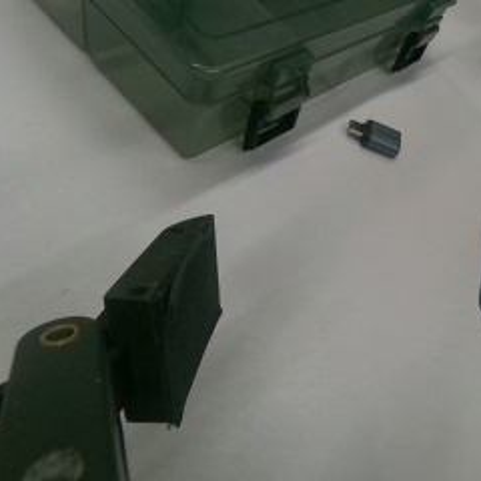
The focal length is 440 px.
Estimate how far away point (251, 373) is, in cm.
14.0
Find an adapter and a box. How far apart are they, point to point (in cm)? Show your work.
Adapter: at (373, 139), depth ≈ 20.8 cm
Box: at (223, 51), depth ≈ 14.3 cm
Offset across the image ≈ 6.1 cm
Depth offset = 20.8 - 14.3 = 6.5 cm
Straight-line distance = √(offset across the image² + depth offset²) = √(6.1² + 6.5²) = 8.9 cm
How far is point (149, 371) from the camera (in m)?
0.068
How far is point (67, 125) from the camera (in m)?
0.161
